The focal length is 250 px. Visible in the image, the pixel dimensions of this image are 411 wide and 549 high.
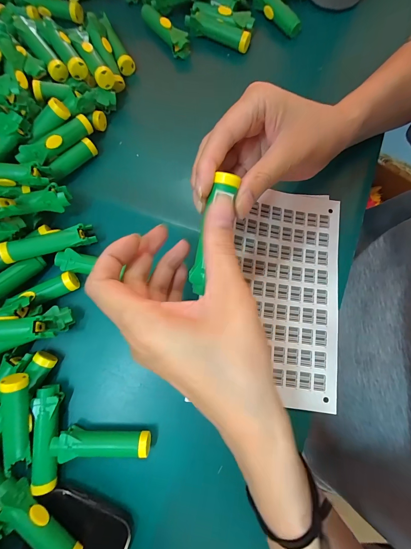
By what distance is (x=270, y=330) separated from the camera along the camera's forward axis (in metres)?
0.244

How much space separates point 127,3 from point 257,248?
36.8 centimetres

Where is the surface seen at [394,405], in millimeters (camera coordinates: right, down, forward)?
(186, 128, 250)

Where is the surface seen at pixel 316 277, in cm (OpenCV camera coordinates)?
(11.2, 0.3, 25.7)

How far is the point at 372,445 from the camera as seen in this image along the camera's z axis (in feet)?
0.907

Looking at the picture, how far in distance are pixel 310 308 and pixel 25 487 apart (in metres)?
0.290

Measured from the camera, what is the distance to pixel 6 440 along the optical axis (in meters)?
0.210

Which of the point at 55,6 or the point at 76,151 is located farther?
the point at 55,6

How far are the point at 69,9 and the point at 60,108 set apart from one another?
179 mm

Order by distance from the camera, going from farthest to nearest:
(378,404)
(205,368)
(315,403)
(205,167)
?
(378,404) → (315,403) → (205,167) → (205,368)

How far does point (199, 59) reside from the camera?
0.330m

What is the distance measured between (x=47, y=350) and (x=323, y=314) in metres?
0.272

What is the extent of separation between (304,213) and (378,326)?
0.469 feet

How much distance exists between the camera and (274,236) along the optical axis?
0.260 metres

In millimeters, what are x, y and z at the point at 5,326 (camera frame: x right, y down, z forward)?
(-164, 43, 209)

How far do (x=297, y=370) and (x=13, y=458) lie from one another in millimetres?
253

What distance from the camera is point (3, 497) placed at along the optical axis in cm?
19.4

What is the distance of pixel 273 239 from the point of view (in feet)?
0.851

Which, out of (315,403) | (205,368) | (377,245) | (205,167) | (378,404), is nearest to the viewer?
(205,368)

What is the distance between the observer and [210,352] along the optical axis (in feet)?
0.419

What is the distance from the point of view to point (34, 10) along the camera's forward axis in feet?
1.040

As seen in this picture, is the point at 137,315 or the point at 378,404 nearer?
the point at 137,315
